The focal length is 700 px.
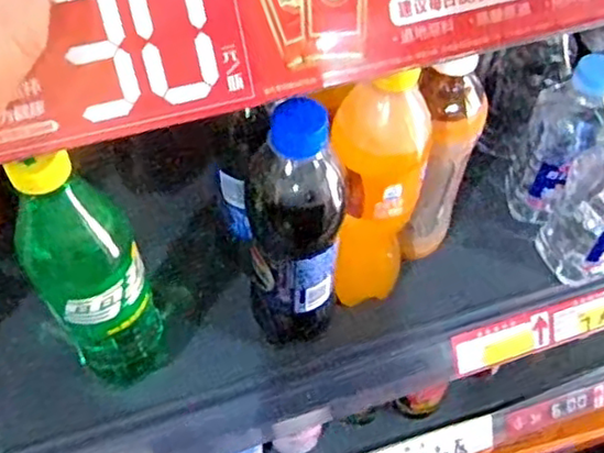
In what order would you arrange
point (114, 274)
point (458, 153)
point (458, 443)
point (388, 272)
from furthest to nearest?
point (458, 443) > point (388, 272) > point (458, 153) > point (114, 274)

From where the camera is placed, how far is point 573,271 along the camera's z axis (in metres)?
0.583

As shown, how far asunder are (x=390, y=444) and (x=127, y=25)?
2.376ft

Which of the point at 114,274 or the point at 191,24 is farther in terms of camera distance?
the point at 114,274

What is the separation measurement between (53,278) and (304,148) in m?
0.156

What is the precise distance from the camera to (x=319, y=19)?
22.1cm

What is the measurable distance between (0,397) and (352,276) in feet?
0.985

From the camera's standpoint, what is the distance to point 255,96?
0.222 metres

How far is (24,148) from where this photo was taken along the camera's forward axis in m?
0.208

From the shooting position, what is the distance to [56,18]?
0.199 meters

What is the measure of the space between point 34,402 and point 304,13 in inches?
18.88

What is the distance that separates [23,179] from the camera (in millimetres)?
341

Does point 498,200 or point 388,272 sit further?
point 498,200

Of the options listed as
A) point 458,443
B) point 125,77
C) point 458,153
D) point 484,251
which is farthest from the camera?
point 458,443

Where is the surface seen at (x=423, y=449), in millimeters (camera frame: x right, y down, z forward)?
(148, 272, 846)

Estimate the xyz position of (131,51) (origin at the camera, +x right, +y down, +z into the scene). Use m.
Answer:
(-0.051, -0.052, 0.207)

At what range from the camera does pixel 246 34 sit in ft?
0.705

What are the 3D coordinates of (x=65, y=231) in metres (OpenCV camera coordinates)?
(-0.126, 0.003, 0.372)

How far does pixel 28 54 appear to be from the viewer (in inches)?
7.26

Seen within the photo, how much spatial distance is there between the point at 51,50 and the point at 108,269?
0.218 meters

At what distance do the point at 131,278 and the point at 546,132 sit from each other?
34.7 centimetres

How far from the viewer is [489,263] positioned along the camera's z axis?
62.7cm

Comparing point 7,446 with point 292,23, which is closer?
point 292,23
